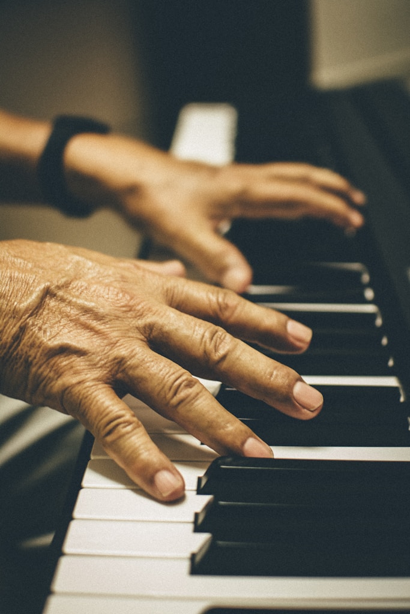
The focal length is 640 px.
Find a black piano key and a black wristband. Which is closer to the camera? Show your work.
Black piano key: at (332, 403), depth ≈ 27.8 cm
Black wristband: at (57, 167), depth ≈ 43.1 cm
Depths: 27.8 < 43.1
Closer to the camera: black piano key
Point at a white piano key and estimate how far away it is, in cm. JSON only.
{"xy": [131, 539], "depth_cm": 23.3}
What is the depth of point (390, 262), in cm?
34.2
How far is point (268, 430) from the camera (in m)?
0.268
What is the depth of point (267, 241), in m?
0.392
